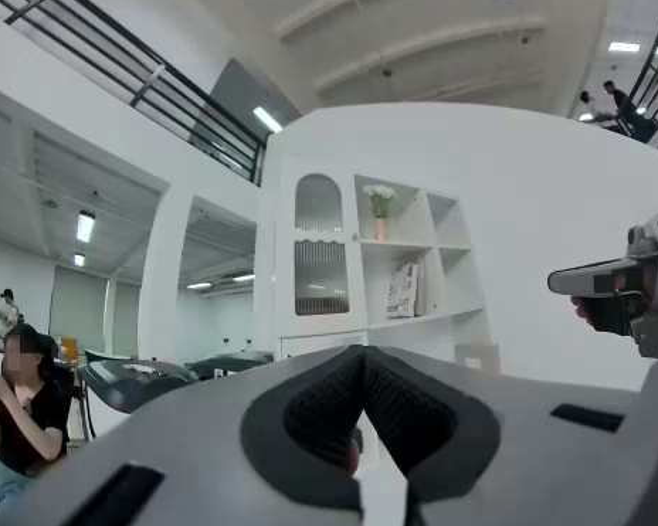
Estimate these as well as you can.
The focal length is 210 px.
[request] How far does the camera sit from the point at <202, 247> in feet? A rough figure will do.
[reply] 12
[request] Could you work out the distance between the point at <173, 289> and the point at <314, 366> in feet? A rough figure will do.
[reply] 6
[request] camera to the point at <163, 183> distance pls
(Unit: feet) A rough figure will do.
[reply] 5
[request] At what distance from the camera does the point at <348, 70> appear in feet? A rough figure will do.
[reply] 12
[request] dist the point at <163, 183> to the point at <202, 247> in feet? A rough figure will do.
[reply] 7
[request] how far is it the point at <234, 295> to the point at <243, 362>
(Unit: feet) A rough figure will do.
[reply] 19
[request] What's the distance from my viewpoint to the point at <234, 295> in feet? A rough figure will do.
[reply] 22
